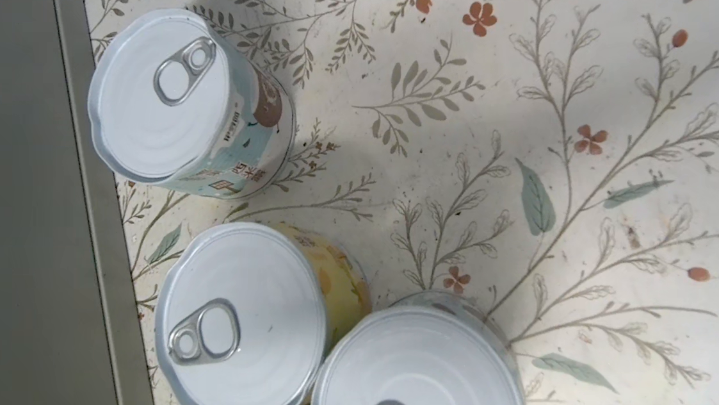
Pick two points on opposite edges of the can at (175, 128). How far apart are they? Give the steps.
Real size: about 7.1 cm
Edges: (134, 179), (239, 53)
Apparent size = sqrt((239 - 134)^2 + (179 - 53)^2) = 164 px
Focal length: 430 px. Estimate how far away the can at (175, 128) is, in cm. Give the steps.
Distance from the camera = focal length * real size / apparent size = 430 * 7.1 / 164 = 18.6 cm
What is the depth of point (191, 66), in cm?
19.1
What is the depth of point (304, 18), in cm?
24.9
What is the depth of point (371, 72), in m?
0.234
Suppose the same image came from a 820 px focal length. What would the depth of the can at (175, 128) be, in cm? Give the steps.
Distance from the camera = focal length * real size / apparent size = 820 * 7.1 / 164 = 35.5 cm
